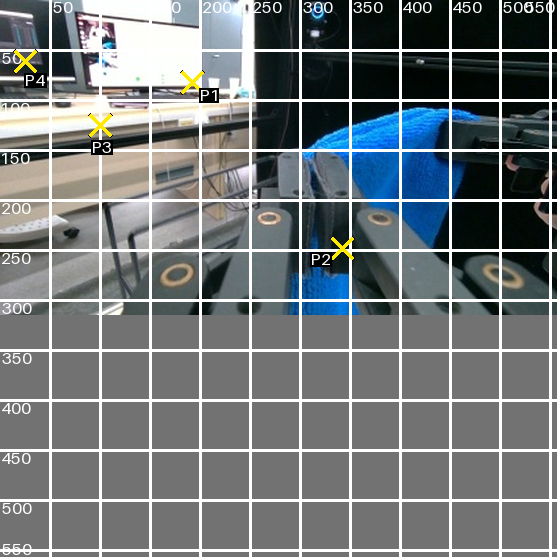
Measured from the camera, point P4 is 1.28 metres away.
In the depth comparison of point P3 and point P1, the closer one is point P3.
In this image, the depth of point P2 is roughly 0.08 metres.
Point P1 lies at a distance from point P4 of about 0.78 metres.
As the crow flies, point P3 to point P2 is 1.33 metres.
